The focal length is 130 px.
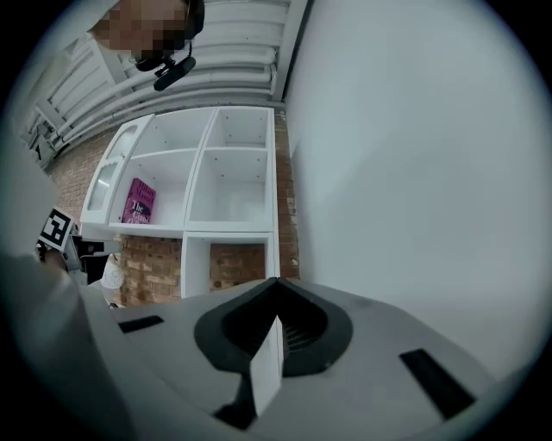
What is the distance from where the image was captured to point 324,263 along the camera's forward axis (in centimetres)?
46.4

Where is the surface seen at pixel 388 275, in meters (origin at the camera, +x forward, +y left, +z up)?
(0.219, -0.242, -0.130)

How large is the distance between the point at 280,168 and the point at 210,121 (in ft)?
1.77

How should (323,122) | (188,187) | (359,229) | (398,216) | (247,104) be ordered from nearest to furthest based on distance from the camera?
1. (398,216)
2. (359,229)
3. (188,187)
4. (323,122)
5. (247,104)

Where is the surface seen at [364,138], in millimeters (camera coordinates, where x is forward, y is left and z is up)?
(285, -236, 211)

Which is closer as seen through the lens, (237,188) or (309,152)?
(309,152)

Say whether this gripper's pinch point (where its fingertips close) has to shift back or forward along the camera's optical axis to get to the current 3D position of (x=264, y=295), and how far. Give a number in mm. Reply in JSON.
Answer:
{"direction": "back", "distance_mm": 19}

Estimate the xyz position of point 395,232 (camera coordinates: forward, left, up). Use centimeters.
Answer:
(21.6, -24.5, -3.5)

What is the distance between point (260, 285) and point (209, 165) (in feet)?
1.94

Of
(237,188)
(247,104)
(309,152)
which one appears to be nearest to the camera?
(309,152)

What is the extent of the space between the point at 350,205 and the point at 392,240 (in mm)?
160

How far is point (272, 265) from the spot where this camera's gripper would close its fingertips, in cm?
30.3

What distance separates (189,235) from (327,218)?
18.90 inches

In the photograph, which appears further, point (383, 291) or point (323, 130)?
point (323, 130)

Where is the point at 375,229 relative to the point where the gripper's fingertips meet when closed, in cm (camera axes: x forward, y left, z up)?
(16.1, -24.1, 2.0)

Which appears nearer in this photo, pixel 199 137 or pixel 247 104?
pixel 199 137

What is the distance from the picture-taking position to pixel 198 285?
0.41m

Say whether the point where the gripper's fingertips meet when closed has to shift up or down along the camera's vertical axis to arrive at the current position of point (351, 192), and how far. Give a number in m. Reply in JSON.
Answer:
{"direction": "up", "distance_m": 0.121}

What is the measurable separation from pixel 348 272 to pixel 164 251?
0.91 meters

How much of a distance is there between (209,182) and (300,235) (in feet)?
1.79

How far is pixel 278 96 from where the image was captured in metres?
1.12

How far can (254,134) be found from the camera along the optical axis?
29.45 inches

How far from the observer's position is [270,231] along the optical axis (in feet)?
1.36

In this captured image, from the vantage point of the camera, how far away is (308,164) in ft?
2.10

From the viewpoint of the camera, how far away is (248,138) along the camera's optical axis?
77.3 cm

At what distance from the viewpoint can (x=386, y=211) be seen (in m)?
0.24

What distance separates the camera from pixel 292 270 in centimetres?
71.0
